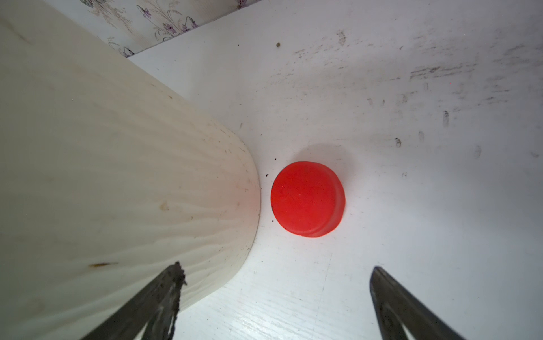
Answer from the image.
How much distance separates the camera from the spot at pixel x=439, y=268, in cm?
14.8

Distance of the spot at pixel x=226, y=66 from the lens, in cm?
29.8

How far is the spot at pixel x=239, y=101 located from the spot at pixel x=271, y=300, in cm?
23.5

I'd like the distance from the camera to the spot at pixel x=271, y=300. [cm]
20.3

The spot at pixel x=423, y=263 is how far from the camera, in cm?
15.3

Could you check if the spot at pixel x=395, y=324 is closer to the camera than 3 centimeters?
No

